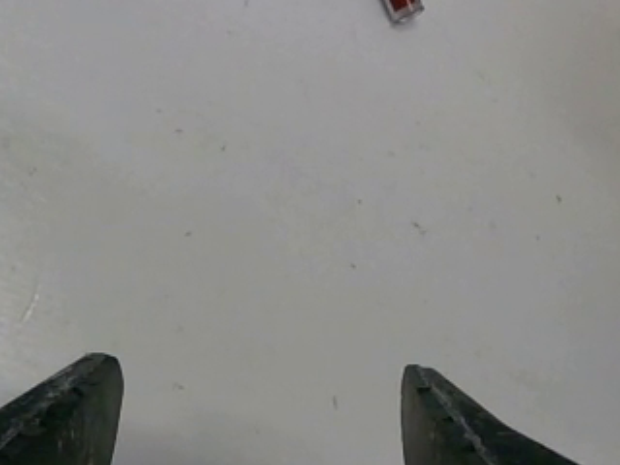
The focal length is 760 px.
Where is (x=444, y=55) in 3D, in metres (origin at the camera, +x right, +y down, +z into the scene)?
(0.055, -0.073, 0.322)

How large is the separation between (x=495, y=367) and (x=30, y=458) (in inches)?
9.41

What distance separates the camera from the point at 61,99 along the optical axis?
245 mm

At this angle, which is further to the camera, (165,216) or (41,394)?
(165,216)

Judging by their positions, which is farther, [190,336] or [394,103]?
[394,103]

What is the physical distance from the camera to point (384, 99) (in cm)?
30.4

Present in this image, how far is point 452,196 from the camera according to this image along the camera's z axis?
1.022 ft

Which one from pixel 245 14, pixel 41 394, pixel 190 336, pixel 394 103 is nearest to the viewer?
pixel 41 394

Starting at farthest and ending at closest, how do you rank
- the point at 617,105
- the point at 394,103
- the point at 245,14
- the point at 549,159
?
the point at 617,105 → the point at 549,159 → the point at 394,103 → the point at 245,14

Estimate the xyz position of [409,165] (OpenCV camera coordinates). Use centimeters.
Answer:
(3.9, -2.6, 30.4)

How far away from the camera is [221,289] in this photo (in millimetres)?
259

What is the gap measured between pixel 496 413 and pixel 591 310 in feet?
0.230

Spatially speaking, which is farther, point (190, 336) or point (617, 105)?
point (617, 105)

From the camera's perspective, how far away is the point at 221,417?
251mm

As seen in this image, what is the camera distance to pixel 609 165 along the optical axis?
356 mm

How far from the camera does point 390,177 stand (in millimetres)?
299

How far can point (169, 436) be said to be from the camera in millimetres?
242

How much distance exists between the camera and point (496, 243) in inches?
12.52

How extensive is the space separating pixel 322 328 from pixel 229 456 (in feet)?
0.185

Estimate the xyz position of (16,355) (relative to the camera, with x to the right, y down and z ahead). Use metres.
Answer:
(-0.089, 0.037, 0.225)

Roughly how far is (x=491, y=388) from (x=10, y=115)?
205 millimetres

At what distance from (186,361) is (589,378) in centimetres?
18.2

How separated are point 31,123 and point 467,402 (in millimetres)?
177
